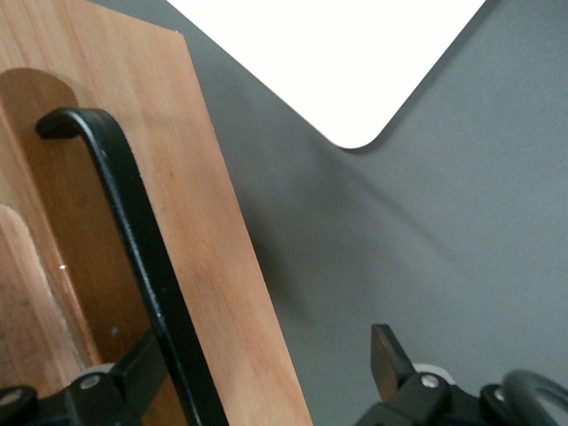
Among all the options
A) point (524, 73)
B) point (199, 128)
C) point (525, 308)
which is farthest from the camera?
point (525, 308)

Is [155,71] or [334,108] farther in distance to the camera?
[334,108]

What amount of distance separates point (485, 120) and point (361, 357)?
286mm

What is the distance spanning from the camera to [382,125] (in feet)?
1.086

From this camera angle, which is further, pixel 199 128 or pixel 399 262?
pixel 399 262

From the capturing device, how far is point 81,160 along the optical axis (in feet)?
0.451

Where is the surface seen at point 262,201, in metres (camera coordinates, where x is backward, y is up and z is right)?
(-0.414, 0.014, -0.031)

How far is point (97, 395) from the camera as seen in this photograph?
0.296 feet

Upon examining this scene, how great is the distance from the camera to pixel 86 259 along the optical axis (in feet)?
0.434

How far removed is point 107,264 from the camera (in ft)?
0.453

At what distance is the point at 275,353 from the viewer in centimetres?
21.3

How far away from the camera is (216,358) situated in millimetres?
172

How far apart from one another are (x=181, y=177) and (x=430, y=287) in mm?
277

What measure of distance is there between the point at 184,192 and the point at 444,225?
9.99 inches

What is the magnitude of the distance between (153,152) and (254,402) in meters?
0.144

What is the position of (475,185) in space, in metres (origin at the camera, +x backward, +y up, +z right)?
(-0.309, 0.026, 0.170)

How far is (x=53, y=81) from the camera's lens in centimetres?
13.6

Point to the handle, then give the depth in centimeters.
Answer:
(133, 231), 11.4 centimeters
